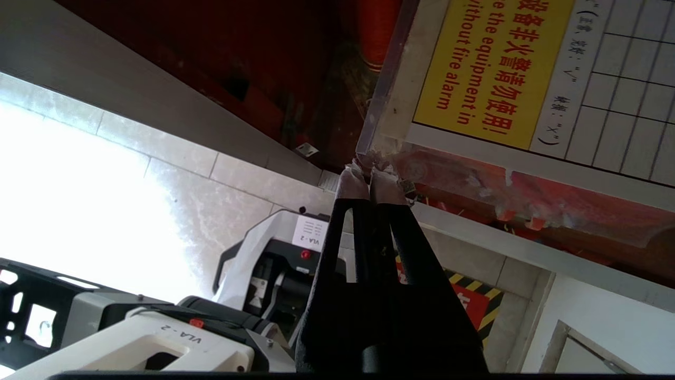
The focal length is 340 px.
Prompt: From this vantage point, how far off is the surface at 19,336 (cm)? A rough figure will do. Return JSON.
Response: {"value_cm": 48}

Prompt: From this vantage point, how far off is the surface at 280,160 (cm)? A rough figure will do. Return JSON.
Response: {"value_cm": 25}

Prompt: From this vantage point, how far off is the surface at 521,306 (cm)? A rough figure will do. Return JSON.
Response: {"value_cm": 110}

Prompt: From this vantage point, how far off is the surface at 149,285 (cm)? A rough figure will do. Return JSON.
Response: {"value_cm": 137}

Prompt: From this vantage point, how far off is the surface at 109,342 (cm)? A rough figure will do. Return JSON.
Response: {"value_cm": 39}

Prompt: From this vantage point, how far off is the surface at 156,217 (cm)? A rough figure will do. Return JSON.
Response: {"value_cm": 137}

